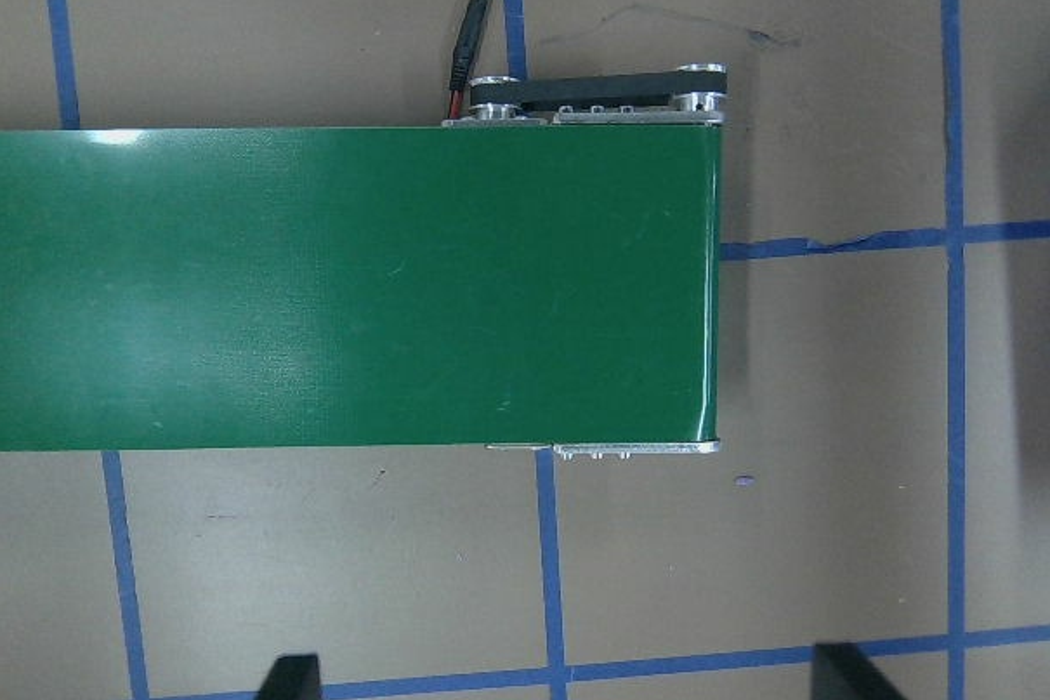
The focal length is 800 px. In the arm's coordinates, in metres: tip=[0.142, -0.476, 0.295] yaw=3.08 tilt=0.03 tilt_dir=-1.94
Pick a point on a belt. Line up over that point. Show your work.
Belt: pixel (323, 282)
Going straight down, the gripper lands at: (518, 439)
Gap right in the image: about -0.093 m
Gap up in the image: about 0.087 m
Image right, in the arm's axes = (cos(yaw), sin(yaw)) = (cos(3.08), sin(3.08)) = (-0.998, 0.062)
Image up, in the arm's axes = (-sin(yaw), cos(yaw)) = (-0.062, -0.998)
Move = gap right * image right + gap up * image up = -0.093 * (-0.998, 0.062) + 0.087 * (-0.062, -0.998) = (0.087, -0.093) m
Target = tip + move = (0.142, -0.476) + (0.087, -0.093) = (0.229, -0.569) m
Length of the move = sqrt(0.087^2 + (-0.093)^2) = 0.127 m
Lined up already (within 0.02 m)? 0.127 >= 0.02, so no
